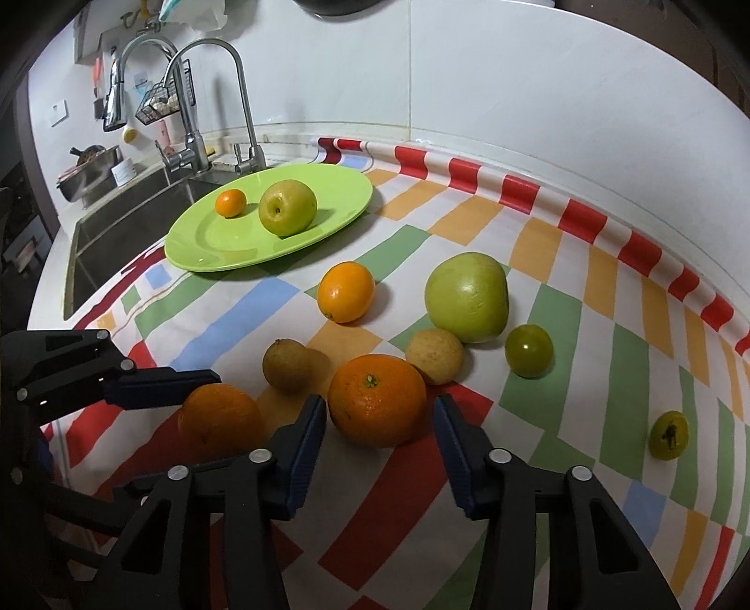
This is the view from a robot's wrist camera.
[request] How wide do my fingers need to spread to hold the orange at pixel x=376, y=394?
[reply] Roughly 4.0 cm.
